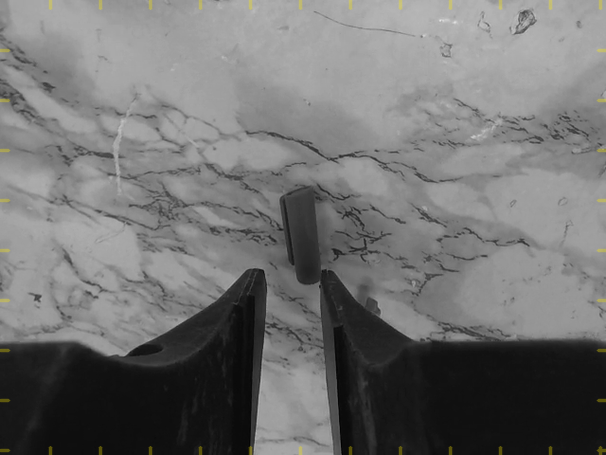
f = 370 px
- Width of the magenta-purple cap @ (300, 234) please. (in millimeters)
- About 14 millimetres
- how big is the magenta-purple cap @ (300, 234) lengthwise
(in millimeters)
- About 42 millimetres
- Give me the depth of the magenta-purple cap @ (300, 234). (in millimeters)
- About 151 millimetres
